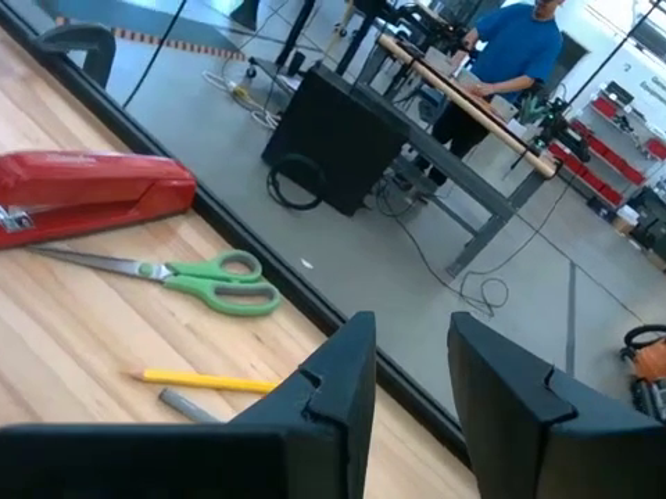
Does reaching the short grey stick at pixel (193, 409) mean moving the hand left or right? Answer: left
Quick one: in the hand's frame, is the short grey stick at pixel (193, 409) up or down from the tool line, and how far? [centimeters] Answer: down 14.9
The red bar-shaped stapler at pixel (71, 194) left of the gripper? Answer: Yes
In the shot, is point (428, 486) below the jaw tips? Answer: Yes
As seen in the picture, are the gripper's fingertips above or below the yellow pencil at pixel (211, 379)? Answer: Above
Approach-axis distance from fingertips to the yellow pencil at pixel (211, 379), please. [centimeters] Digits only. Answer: 17.7
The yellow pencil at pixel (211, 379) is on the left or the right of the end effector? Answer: left
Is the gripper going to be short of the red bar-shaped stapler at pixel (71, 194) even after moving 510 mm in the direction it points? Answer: No
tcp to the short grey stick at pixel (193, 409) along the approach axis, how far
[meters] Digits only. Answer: 0.150
